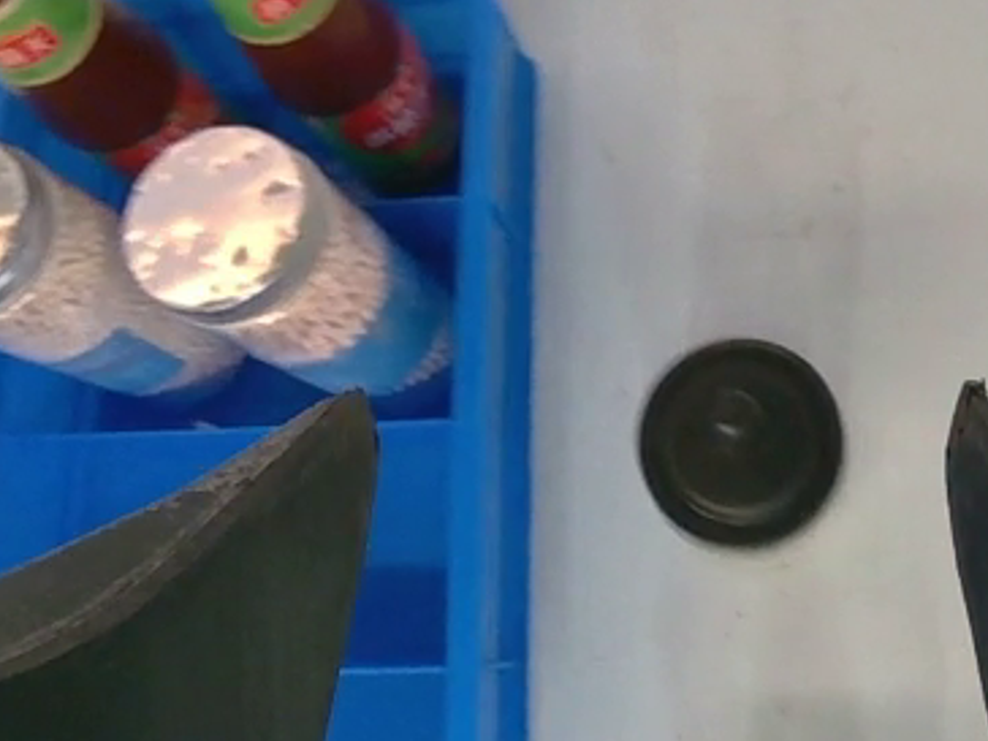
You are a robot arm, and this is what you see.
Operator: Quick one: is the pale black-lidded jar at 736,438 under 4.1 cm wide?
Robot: no
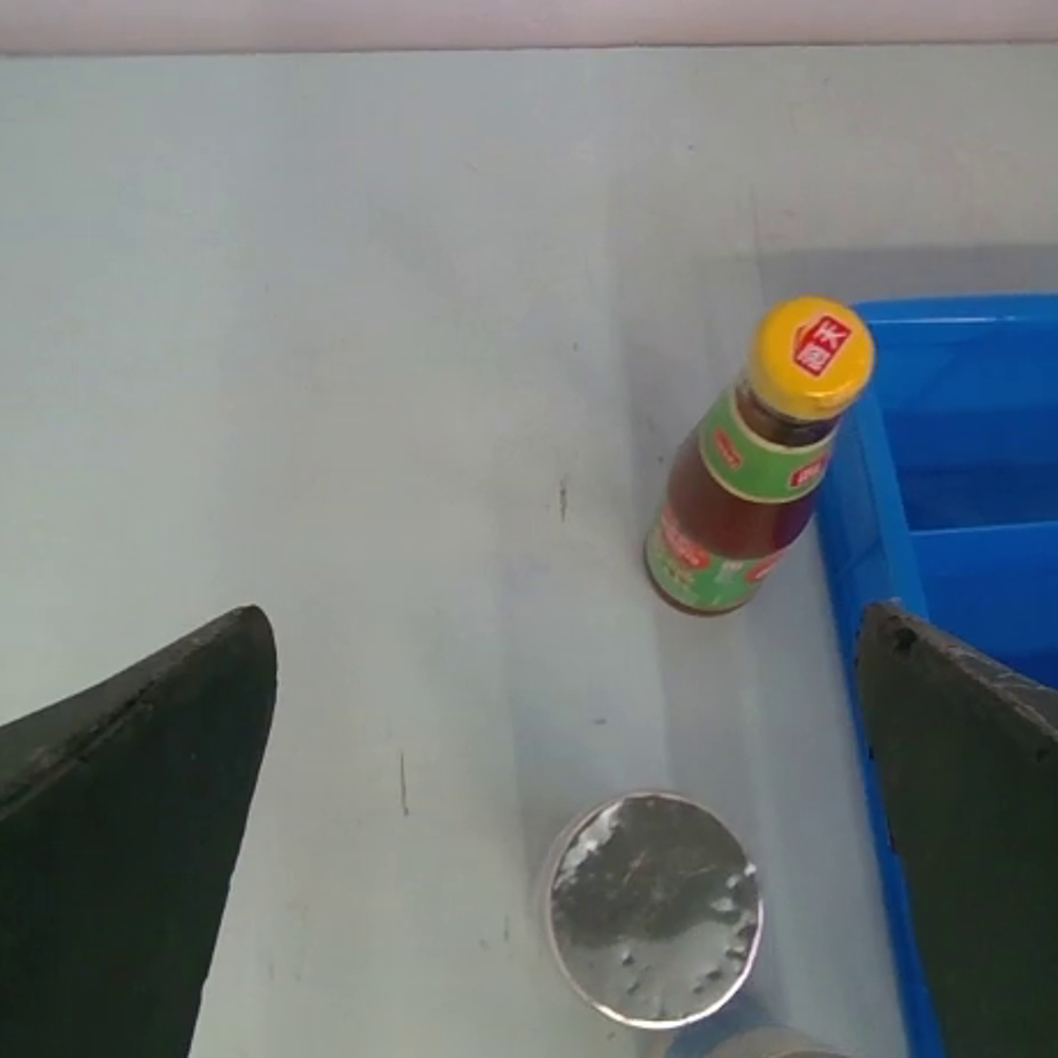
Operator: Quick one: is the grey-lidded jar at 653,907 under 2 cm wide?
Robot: no
